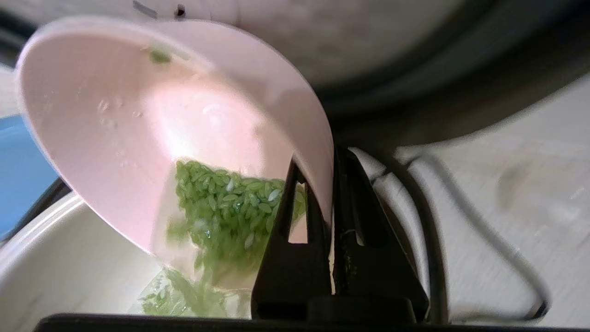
[INFO] pixel x=496, y=282-the pale pink bowl located at x=138, y=120 closer to camera: pale pink bowl located at x=138, y=120
[INFO] spatial distance the pale pink bowl located at x=138, y=120 to pixel x=109, y=197 (inches): 1.8
[INFO] distance camera to pixel x=102, y=124 (inches): 6.0
